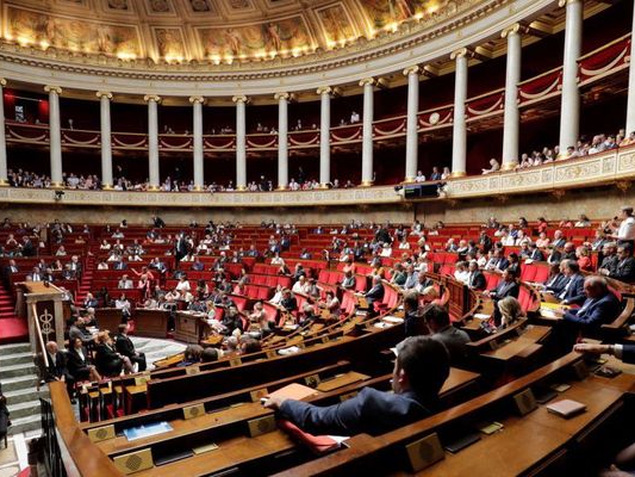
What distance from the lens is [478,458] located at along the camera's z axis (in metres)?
1.54

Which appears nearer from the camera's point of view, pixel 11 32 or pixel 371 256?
pixel 371 256

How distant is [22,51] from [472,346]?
980 inches

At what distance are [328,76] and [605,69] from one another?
12.8 meters

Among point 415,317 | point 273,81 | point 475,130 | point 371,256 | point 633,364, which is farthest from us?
point 273,81

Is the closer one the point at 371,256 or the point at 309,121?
the point at 371,256

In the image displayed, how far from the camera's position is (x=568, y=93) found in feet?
40.1

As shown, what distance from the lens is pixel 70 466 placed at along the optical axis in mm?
1522

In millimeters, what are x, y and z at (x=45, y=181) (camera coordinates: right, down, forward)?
(-13276, -2770, 21162)

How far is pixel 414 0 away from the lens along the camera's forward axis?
17.4 m

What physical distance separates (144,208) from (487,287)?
1943cm

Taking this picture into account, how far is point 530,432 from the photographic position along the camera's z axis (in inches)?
67.8

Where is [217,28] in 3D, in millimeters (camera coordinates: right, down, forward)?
(-5314, -11205, 22706)

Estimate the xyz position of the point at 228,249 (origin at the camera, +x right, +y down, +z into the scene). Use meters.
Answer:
(-3.48, 0.44, 16.64)

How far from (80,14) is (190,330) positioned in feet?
63.0

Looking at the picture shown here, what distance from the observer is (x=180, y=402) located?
119 inches

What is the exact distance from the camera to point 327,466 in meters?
1.30

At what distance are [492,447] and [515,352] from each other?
1370 millimetres

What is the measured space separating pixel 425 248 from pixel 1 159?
2002 cm

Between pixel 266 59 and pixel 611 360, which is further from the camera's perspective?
pixel 266 59

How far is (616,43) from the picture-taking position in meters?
10.7

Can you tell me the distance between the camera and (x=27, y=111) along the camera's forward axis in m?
23.3

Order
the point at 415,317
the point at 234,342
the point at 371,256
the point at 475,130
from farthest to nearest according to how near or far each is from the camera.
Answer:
1. the point at 475,130
2. the point at 371,256
3. the point at 234,342
4. the point at 415,317
